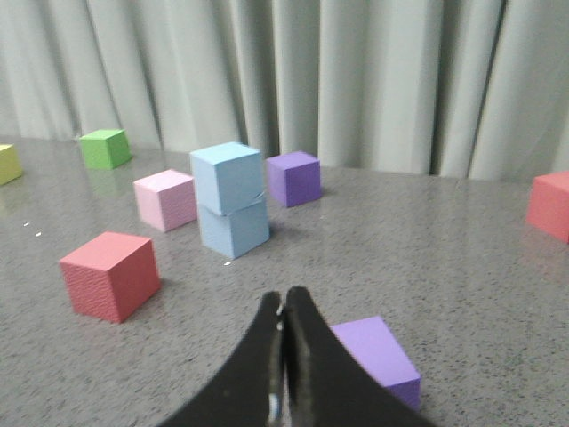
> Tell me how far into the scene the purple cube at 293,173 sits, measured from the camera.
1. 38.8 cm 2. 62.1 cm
2. 62.1 cm
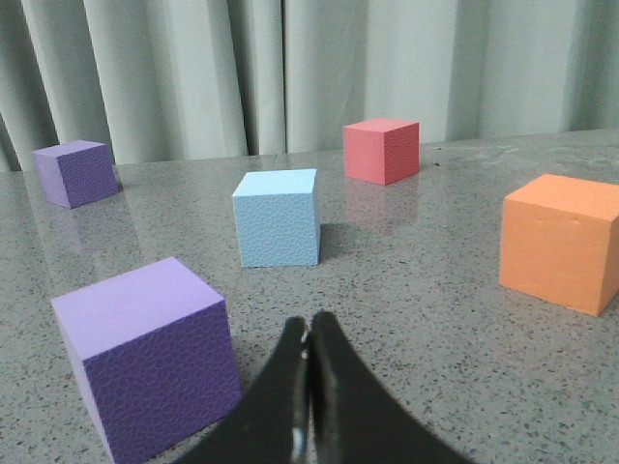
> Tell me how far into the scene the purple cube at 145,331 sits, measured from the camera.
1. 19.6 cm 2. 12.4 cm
1. 19.6 cm
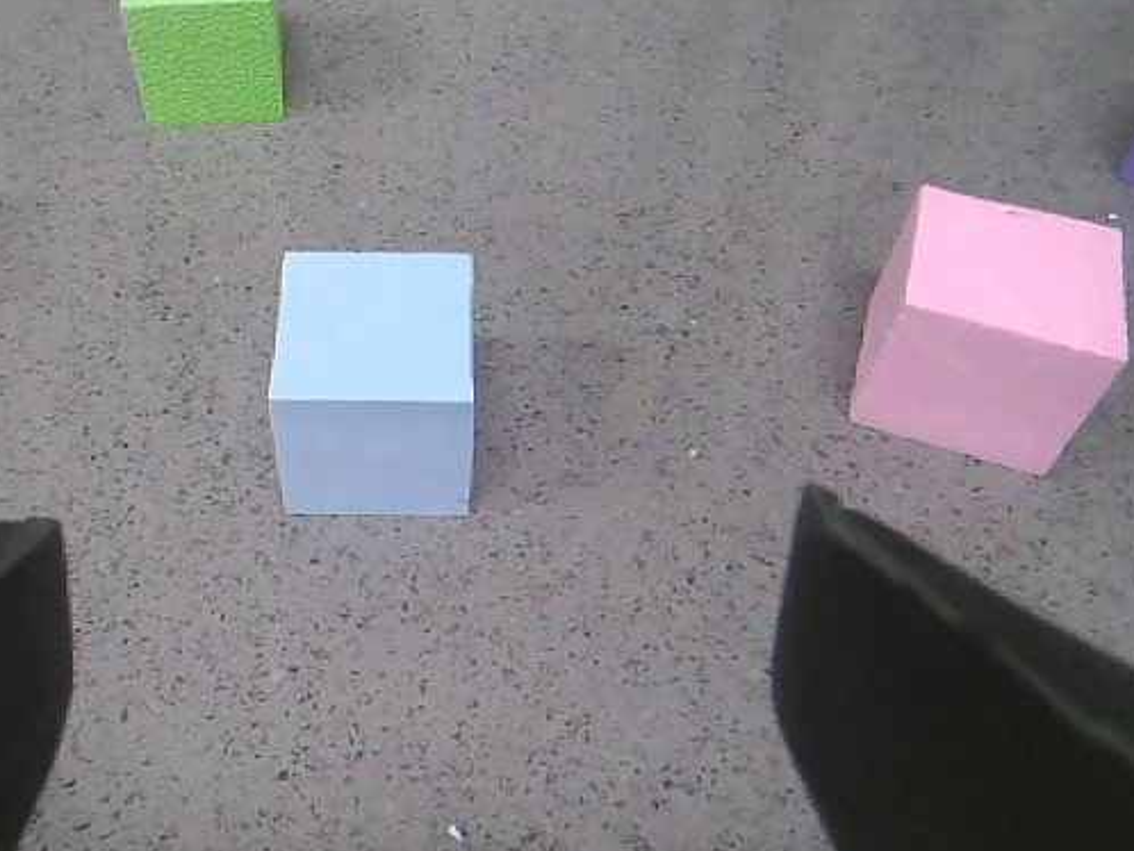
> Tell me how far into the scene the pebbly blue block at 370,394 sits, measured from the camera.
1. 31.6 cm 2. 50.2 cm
1. 31.6 cm
